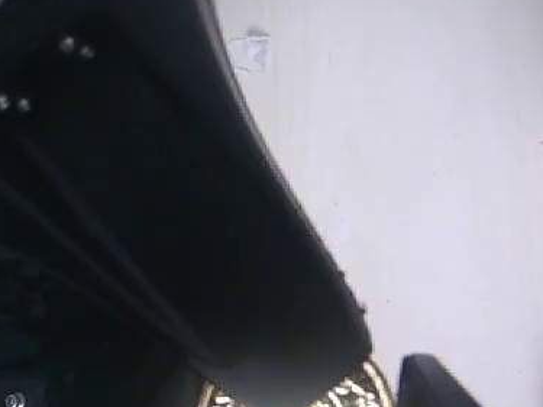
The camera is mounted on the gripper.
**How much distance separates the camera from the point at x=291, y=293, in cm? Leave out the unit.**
10.4

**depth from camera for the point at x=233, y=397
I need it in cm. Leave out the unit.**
11.3

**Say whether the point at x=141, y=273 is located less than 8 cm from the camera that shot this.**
no

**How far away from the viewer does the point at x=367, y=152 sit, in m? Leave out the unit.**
0.336

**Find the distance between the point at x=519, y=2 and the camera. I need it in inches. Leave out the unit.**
12.7

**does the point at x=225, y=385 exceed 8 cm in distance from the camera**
yes

